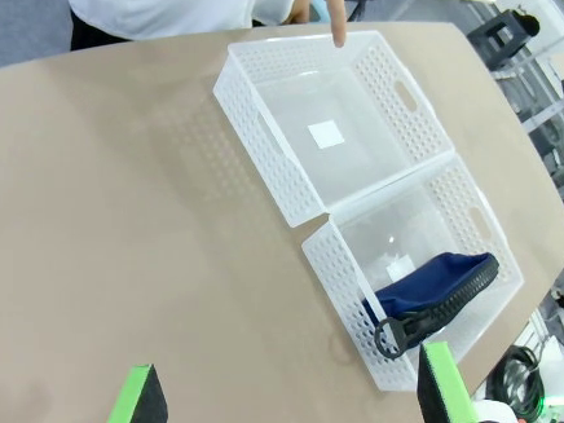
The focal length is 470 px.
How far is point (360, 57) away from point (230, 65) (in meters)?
0.270

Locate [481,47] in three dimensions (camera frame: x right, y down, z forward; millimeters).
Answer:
(1561, -1276, 3275)

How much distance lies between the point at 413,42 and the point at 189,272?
2.225ft

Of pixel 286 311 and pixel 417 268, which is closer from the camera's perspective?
pixel 286 311

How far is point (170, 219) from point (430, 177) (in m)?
0.398

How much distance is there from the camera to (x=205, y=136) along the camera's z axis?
521mm

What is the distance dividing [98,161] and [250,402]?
28.1 centimetres

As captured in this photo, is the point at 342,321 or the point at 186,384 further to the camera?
the point at 342,321

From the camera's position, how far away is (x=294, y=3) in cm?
75.3

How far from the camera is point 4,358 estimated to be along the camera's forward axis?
32.6 centimetres

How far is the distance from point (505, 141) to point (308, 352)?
0.693m

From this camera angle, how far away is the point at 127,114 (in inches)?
18.90

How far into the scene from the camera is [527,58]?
129.88 inches

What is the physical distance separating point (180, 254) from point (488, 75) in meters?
0.897

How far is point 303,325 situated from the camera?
19.26 inches

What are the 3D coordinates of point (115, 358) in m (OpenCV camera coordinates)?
(-0.144, 0.128, 0.376)

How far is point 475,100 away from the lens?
0.913m

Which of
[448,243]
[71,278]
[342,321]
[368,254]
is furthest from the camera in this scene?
[448,243]

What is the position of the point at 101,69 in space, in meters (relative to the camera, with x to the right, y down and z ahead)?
(-0.200, -0.163, 0.486)

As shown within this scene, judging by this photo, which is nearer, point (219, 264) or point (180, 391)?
point (180, 391)

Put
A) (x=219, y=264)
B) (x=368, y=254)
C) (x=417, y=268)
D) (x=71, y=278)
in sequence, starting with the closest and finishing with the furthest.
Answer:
(x=71, y=278), (x=219, y=264), (x=368, y=254), (x=417, y=268)

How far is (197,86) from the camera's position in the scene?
21.42 inches

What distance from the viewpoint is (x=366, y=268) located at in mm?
562
